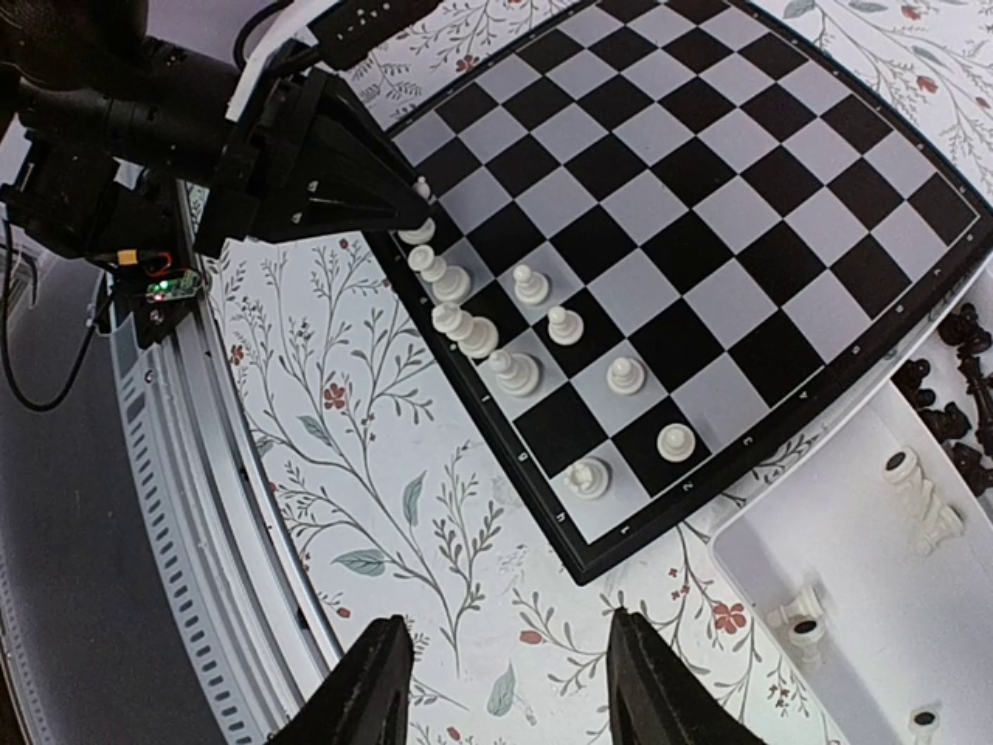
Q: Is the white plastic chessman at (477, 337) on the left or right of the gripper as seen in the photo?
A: Left, no doubt.
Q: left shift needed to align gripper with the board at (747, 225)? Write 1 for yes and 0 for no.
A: 0
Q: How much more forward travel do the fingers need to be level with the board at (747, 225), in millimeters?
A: Around 166 mm forward.
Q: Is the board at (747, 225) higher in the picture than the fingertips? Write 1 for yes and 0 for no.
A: 1.
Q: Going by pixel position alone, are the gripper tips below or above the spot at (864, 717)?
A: The gripper tips appear above the spot at (864, 717) in the image.
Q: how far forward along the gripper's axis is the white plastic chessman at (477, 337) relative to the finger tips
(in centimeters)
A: Still 16.1 cm.
